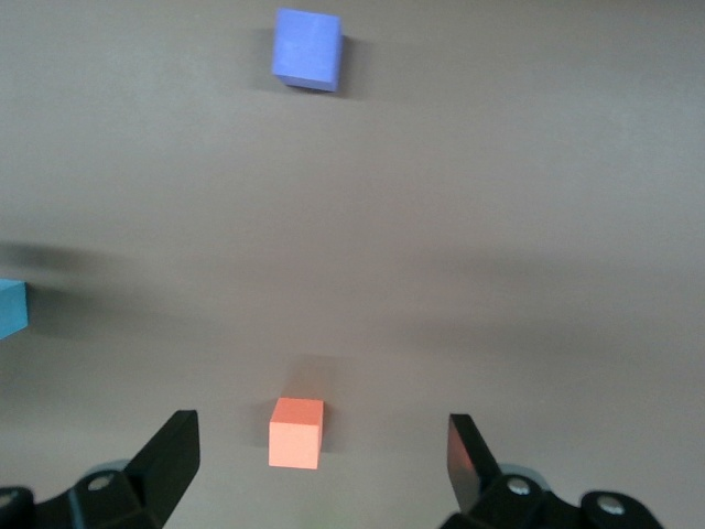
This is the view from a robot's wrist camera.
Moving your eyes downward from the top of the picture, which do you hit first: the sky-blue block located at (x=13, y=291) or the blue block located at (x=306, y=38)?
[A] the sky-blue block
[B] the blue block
B
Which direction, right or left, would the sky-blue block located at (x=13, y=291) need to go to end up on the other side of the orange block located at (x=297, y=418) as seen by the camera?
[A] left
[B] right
B
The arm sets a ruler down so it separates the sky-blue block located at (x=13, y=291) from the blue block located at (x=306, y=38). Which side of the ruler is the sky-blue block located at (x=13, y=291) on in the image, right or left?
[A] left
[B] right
A
